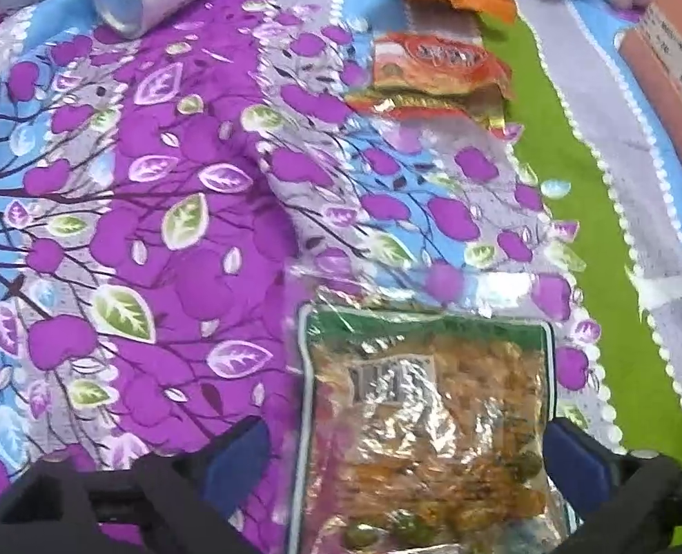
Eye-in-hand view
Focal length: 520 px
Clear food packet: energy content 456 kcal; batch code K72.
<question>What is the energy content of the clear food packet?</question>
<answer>456 kcal</answer>
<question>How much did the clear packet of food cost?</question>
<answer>Can't tell from the photo.</answer>
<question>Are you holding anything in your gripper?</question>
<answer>My jaws are spread on either side of a clear food packet, but I can't see a firm grip on it.</answer>
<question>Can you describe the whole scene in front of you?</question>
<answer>A brightly patterned cloth with purple shapes, leaves and branches covers the surface, with blue, grey and green stripes. A clear packet of brownish food lies in the foreground, and red and orange packets lie farther back. Part of a salmon-coloured object with printing on it shows at the upper right.</answer>
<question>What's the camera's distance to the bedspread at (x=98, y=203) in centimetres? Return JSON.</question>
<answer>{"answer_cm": 21}</answer>
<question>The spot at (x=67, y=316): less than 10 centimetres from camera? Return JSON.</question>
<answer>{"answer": false}</answer>
